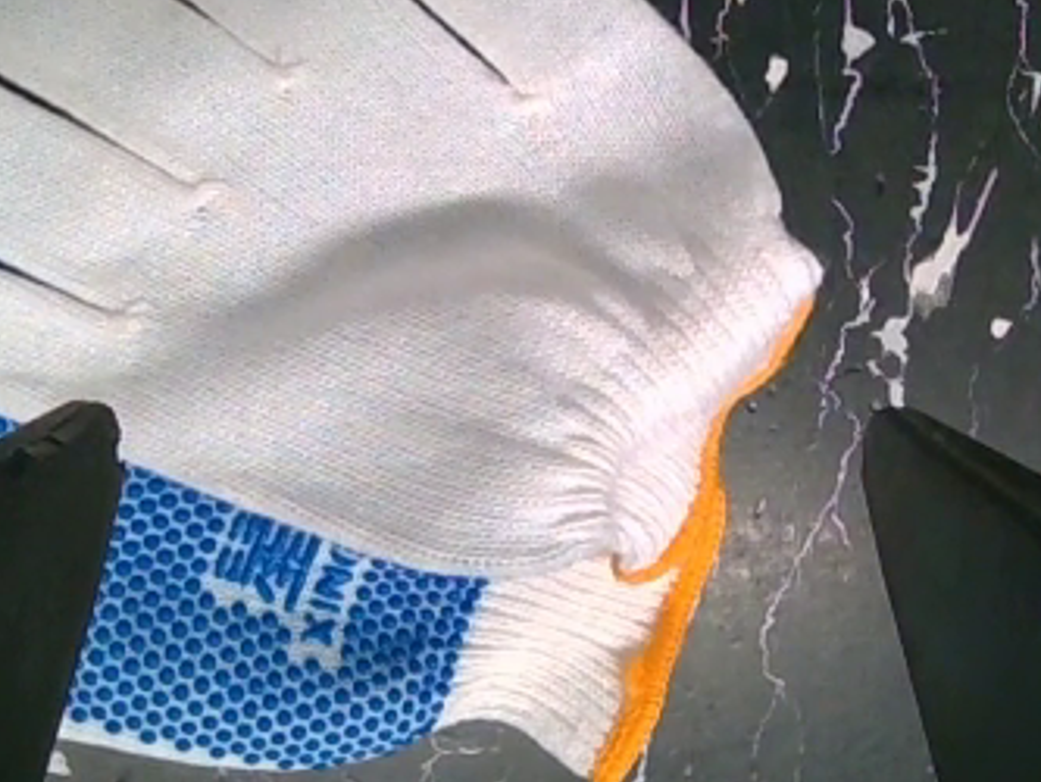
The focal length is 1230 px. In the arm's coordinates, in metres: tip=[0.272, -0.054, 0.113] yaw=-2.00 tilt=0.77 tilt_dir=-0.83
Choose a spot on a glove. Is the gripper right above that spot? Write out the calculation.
Glove: at (404, 239)
Spot straight below the gripper: (348, 318)
Error right in the picture ≈ 0.013 m
Error up in the picture ≈ 0.012 m
Picture right, in the arm's axes = (cos(yaw), sin(yaw)) = (cos(-2.00), sin(-2.00)) = (-0.416, -0.909)
Picture up, in the arm's axes = (-sin(yaw), cos(yaw)) = (0.909, -0.416)
Move = error right × picture right + error up × picture up = 0.013 × (-0.416, -0.909) + 0.012 × (0.909, -0.416) = (0.006, -0.017) m
New position = tip + move = (0.272, -0.054) + (0.006, -0.017) = (0.278, -0.071) m
Length of the move = √(0.006² + (-0.017)²) = 0.018 m
Lined up (within 0.02 m)? 0.018 < 0.02, so yes
